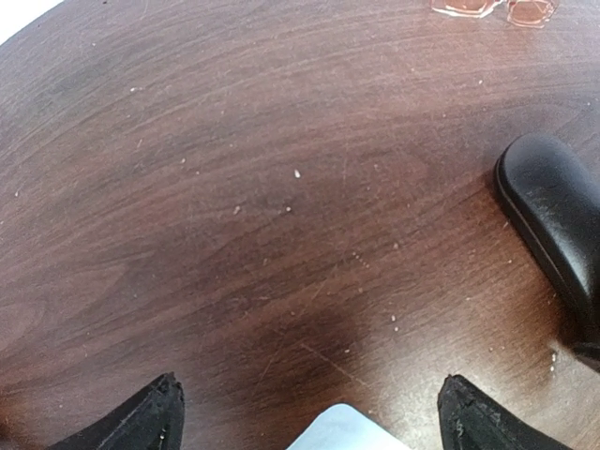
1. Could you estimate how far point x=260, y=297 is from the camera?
About 15.8 cm.
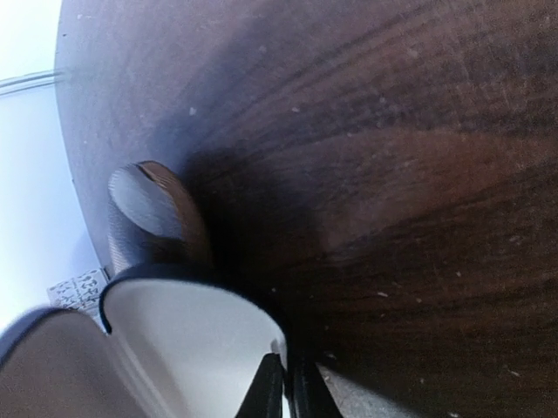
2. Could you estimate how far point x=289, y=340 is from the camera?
About 9.2 cm.
